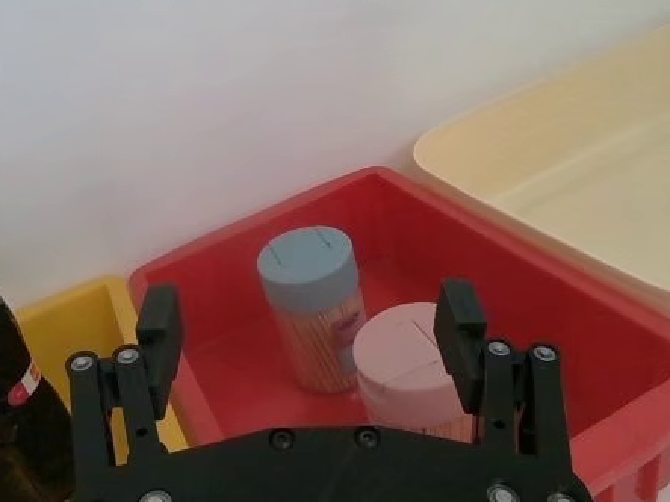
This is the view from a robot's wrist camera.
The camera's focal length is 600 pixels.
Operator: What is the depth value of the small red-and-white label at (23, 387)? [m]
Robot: 0.258 m
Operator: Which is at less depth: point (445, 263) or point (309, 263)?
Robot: point (309, 263)
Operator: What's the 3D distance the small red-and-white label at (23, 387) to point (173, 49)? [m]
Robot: 0.193 m
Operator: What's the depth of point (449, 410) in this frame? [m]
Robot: 0.222 m
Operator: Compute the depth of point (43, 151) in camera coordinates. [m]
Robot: 0.307 m
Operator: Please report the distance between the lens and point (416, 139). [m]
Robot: 0.436 m
